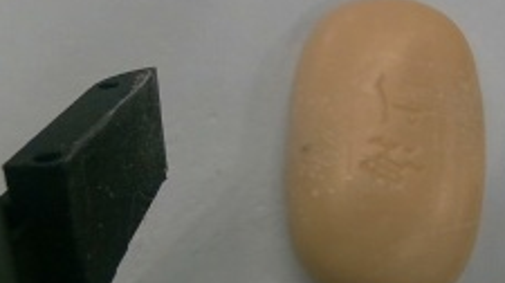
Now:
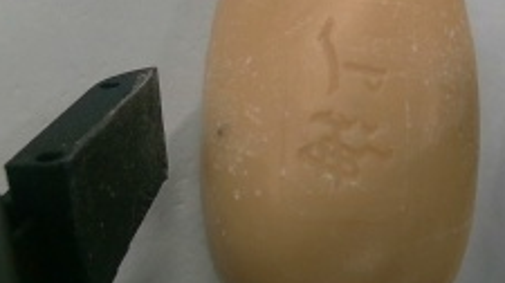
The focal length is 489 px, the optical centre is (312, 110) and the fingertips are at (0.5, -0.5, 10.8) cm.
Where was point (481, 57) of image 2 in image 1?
[487, 104]
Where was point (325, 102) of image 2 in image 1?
[378, 131]
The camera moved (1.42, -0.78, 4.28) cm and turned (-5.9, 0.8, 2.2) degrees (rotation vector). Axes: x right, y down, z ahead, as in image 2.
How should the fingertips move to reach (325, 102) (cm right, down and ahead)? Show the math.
Match in image 1: (378, 131)
Lens distortion: small
Without the rotation = (378, 131) rotated by (5.9, -0.8, -2.2) degrees = (371, 78)
Shift in x = 371 - 325 = 46 px
Pixels from centre = 371 - 312 = 59 px
Depth = (focal length · move right - pixels from centre · move ahead) / shift = (489 · 1.42 - 59 · 4.28) / 46 = (694.38 - 252.52) / 46 = 441.86 / 46 = 9.6 cm
Right of the camera = (x - centre x) · depth / focal length = (325 - 312) · 9.6 / 489 = 0.3 cm
Down from the camera = (y - centre y) · depth / focal length = (102 - 110) · 9.6 / 489 = -0.2 cm
Offset = (right, down, depth) - fingertips = (0.3, -0.2, 9.6) - (0.5, -0.5, 10.8) = (-0.2, 0.3, -1.2) cm
Would closing now pinch that exact spot? yes
